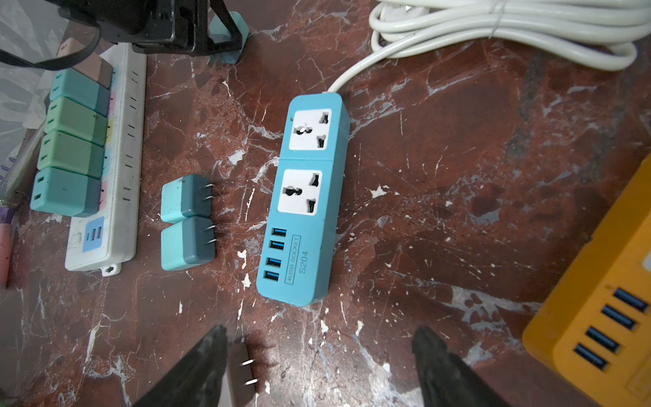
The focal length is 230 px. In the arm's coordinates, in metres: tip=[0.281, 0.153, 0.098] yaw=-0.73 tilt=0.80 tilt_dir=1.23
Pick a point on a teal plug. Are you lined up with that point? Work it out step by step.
Teal plug: at (188, 239)
Spot straight below the gripper: (361, 306)
Gap right in the image ≈ -0.155 m
Gap up in the image ≈ 0.050 m
Image right, in the arm's axes = (cos(yaw), sin(yaw)) = (cos(-0.73), sin(-0.73)) = (0.745, -0.667)
Image up, in the arm's axes = (-sin(yaw), cos(yaw)) = (0.667, 0.745)
Move = gap right × image right + gap up × image up = -0.155 × (0.745, -0.667) + 0.050 × (0.667, 0.745) = (-0.082, 0.141) m
Goal = tip + move = (0.281, 0.153) + (-0.082, 0.141) = (0.199, 0.294) m
Distance to move = √((-0.082)² + 0.141²) = 0.163 m
Lined up (within 0.02 m)? 0.163 ≥ 0.02, so no
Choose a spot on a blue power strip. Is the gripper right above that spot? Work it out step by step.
Blue power strip: at (292, 280)
Spot straight below the gripper: (361, 306)
Gap right in the image ≈ -0.043 m
Gap up in the image ≈ 0.018 m
Image right, in the arm's axes = (cos(yaw), sin(yaw)) = (cos(-0.73), sin(-0.73)) = (0.745, -0.667)
Image up, in the arm's axes = (-sin(yaw), cos(yaw)) = (0.667, 0.745)
Move = gap right × image right + gap up × image up = -0.043 × (0.745, -0.667) + 0.018 × (0.667, 0.745) = (-0.020, 0.042) m
Goal = tip + move = (0.281, 0.153) + (-0.020, 0.042) = (0.261, 0.195) m
Distance to move = √((-0.020)² + 0.042²) = 0.047 m
Lined up (within 0.02 m)? 0.047 ≥ 0.02, so no
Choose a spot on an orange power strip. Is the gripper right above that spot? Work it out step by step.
Orange power strip: at (586, 335)
Spot straight below the gripper: (361, 306)
Gap right in the image ≈ 0.117 m
Gap up in the image ≈ -0.003 m
Image right, in the arm's axes = (cos(yaw), sin(yaw)) = (cos(-0.73), sin(-0.73)) = (0.745, -0.667)
Image up, in the arm's axes = (-sin(yaw), cos(yaw)) = (0.667, 0.745)
Move = gap right × image right + gap up × image up = 0.117 × (0.745, -0.667) + (-0.003) × (0.667, 0.745) = (0.085, -0.080) m
Goal = tip + move = (0.281, 0.153) + (0.085, -0.080) = (0.366, 0.073) m
Distance to move = √(0.085² + (-0.080)²) = 0.117 m
Lined up (within 0.02 m)? 0.117 ≥ 0.02, so no
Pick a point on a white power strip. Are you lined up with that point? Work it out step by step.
White power strip: at (102, 235)
Spot straight below the gripper: (361, 306)
Gap right in the image ≈ -0.281 m
Gap up in the image ≈ 0.058 m
Image right, in the arm's axes = (cos(yaw), sin(yaw)) = (cos(-0.73), sin(-0.73)) = (0.745, -0.667)
Image up, in the arm's axes = (-sin(yaw), cos(yaw)) = (0.667, 0.745)
Move = gap right × image right + gap up × image up = -0.281 × (0.745, -0.667) + 0.058 × (0.667, 0.745) = (-0.171, 0.231) m
Goal = tip + move = (0.281, 0.153) + (-0.171, 0.231) = (0.110, 0.384) m
Distance to move = √((-0.171)² + 0.231²) = 0.287 m
Lined up (within 0.02 m)? 0.287 ≥ 0.02, so no
